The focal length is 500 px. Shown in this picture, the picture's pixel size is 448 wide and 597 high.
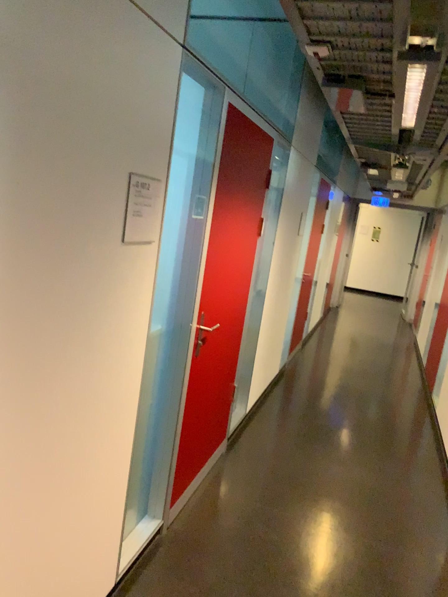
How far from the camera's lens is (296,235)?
4.58 metres

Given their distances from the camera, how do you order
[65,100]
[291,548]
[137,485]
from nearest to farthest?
1. [65,100]
2. [137,485]
3. [291,548]

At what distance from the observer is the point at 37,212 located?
1147 millimetres

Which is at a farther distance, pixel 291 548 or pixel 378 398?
pixel 378 398

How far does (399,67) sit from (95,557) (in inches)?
88.8

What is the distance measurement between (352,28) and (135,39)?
2.73ft

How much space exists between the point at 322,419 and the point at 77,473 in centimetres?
299

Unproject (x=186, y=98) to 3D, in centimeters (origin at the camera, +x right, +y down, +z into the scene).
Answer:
(-15, -82, 211)

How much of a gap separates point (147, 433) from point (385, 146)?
2.90m

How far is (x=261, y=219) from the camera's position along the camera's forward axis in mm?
3422

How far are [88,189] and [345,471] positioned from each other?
283 cm

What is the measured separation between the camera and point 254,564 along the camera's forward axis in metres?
2.35

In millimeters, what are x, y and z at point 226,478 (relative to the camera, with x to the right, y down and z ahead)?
(20, 1156, 3086)

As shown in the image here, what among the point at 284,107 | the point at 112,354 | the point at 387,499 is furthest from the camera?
the point at 284,107

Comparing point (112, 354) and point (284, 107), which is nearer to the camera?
point (112, 354)

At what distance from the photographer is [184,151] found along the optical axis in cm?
214

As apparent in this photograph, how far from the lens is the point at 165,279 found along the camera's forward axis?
7.39ft

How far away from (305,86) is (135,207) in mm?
2752

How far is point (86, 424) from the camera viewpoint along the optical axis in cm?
156

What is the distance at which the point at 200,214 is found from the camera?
7.31 feet

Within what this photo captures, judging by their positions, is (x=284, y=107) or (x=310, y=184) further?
(x=310, y=184)

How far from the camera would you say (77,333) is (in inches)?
55.8

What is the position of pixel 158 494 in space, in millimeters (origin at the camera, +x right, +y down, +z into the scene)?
(-320, 1005, 2467)
